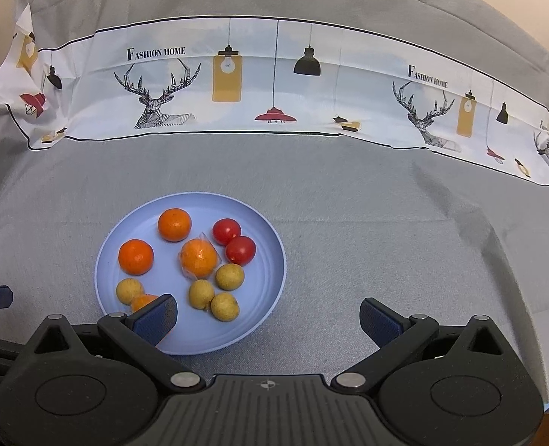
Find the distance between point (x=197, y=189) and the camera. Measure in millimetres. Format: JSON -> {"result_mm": 384}
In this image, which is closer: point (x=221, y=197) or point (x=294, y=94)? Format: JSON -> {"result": "point (x=221, y=197)"}
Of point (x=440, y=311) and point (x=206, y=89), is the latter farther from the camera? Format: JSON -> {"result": true}
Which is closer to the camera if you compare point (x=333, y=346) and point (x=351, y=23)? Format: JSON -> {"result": "point (x=333, y=346)"}
